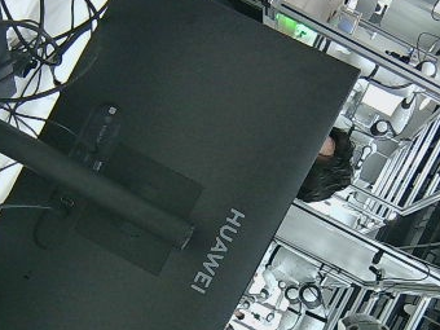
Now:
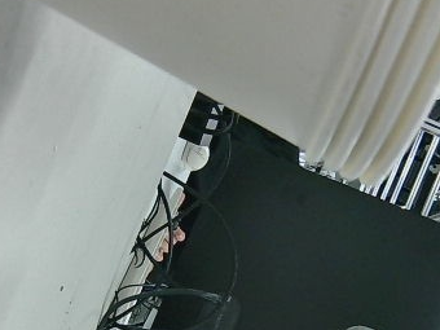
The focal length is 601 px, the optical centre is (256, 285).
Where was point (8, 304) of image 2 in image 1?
out of view
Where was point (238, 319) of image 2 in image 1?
[120, 130]
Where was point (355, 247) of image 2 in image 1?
[236, 68]
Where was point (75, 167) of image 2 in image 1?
out of view
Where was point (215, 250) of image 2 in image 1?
[105, 65]
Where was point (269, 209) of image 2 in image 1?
[160, 28]
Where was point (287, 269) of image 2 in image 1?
[170, 86]
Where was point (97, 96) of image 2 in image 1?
out of view
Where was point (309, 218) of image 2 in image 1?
[196, 38]
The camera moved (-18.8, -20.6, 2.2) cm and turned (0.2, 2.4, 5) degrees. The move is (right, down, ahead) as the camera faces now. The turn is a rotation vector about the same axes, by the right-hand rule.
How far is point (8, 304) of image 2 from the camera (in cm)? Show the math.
In image 1: out of view, so can't triangulate
Depth by eye ≈ 28.4 cm
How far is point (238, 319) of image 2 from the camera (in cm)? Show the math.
In image 1: (120, 130)
Lens distortion: small
Corrected for the turn = (120, 130) rotated by (-0.2, -2.4, -5) degrees = (80, 144)
Parallax in y = 144 − 319 = -175 px
Pixels from centre = 144 − 285 = -141 px
Depth = (focal length × move down − pixels from centre × move ahead) / parallax = (601 × (-20.6) − (-141) × 2.2) / (-175) = (-12380.6 − (-310.2)) / (-175) = -12070.4 / (-175) = 69.0 cm
